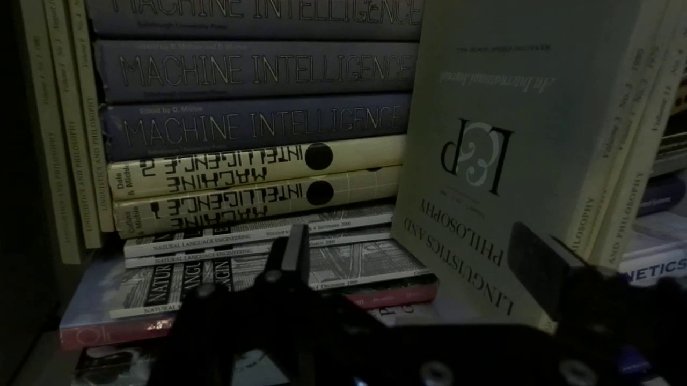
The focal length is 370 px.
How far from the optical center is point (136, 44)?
0.235 m

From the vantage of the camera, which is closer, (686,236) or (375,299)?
(375,299)

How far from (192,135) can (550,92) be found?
0.224 meters

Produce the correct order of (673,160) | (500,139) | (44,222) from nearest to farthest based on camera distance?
(500,139) < (44,222) < (673,160)

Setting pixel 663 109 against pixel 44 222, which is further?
pixel 44 222

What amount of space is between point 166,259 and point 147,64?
0.137m

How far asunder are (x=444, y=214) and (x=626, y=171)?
0.116 m

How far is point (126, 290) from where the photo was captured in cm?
24.9

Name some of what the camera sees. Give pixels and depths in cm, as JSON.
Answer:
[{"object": "book", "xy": [472, 150], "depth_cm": 23.3}]

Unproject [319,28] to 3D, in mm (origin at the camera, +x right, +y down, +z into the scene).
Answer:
(-14, -118, 263)

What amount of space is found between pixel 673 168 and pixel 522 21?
0.409 meters

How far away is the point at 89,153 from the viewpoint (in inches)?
9.82

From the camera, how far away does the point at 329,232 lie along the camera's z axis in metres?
0.319

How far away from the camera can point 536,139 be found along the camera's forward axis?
186 millimetres

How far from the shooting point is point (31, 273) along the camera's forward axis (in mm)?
383

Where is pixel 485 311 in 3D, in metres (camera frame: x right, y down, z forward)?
(0.092, 0.074, 0.228)

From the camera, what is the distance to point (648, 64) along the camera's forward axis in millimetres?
148

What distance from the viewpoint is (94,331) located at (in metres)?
0.227
